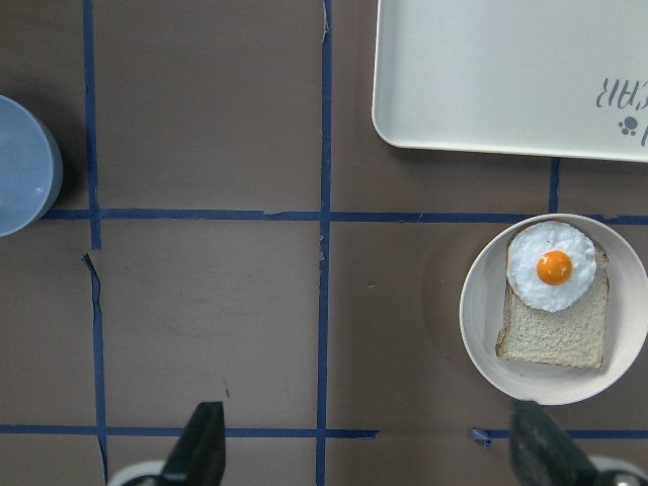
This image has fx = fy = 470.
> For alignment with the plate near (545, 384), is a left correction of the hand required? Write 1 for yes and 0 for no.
0
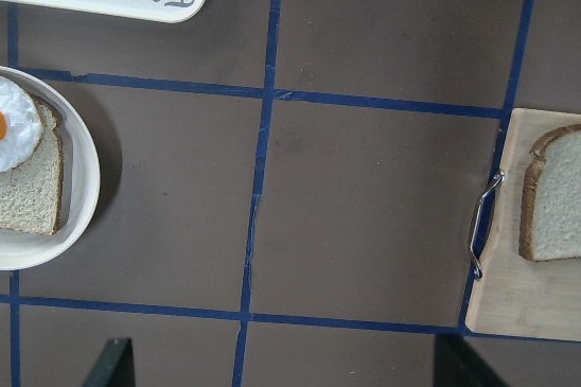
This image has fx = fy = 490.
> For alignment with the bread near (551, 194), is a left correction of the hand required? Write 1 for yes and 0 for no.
0
